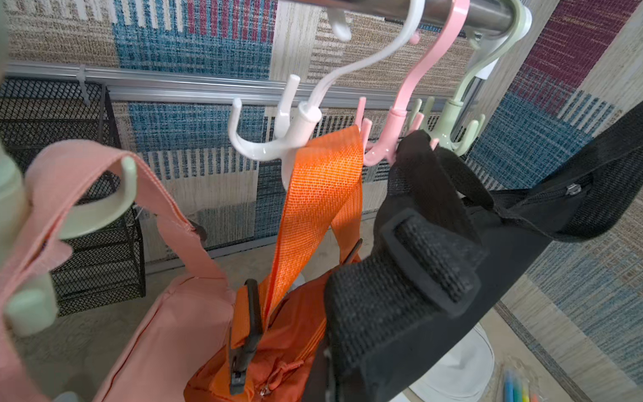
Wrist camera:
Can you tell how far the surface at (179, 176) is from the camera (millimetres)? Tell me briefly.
The camera is separated from the surface at (179, 176) by 541 millimetres.
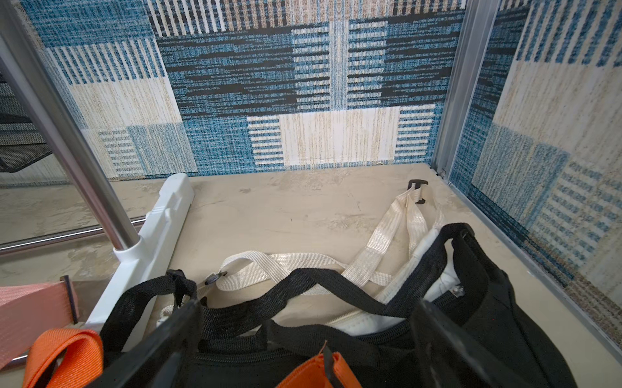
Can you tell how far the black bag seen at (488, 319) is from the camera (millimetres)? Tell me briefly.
The camera is separated from the black bag seen at (488, 319) by 150 millimetres.
